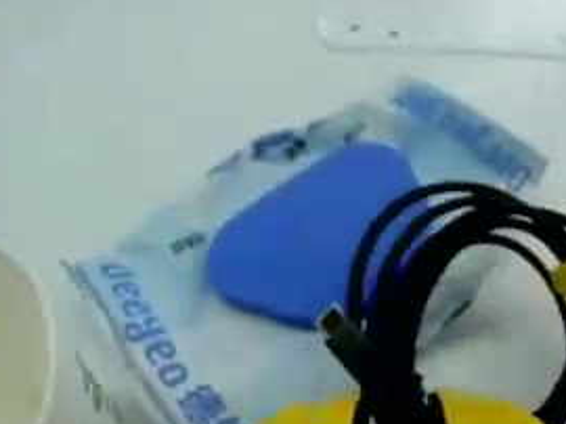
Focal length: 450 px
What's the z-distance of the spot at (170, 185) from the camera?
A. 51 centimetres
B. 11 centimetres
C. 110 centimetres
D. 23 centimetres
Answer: D
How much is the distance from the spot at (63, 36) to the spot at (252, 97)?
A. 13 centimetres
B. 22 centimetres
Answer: B
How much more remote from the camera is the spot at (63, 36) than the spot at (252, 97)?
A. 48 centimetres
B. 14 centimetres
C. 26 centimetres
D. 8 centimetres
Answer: D
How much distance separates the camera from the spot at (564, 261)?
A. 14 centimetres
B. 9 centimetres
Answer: A
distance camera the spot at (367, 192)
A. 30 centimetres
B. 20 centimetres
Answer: B
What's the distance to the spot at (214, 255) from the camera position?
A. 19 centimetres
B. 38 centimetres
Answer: A
